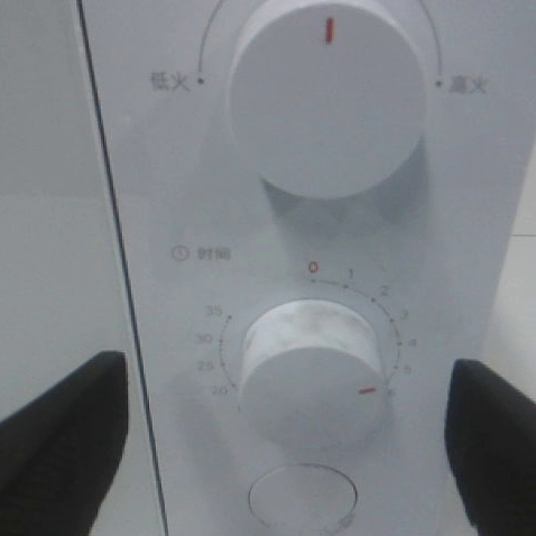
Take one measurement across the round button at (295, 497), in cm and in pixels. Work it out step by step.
Actual size ~ 3.6 cm
Edge pixels: (249, 492), (356, 504)
Size in the image = sqrt((356 - 249)**2 + (504 - 492)**2) = 108 px
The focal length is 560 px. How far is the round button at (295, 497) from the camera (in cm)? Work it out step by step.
Depth = focal length * actual size / size in the image = 560 * 3.6 / 108 = 18.7 cm
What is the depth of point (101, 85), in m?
0.110
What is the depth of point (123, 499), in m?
0.178
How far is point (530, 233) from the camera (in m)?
0.411
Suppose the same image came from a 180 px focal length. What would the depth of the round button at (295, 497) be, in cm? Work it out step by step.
Depth = focal length * actual size / size in the image = 180 * 3.6 / 108 = 6.0 cm
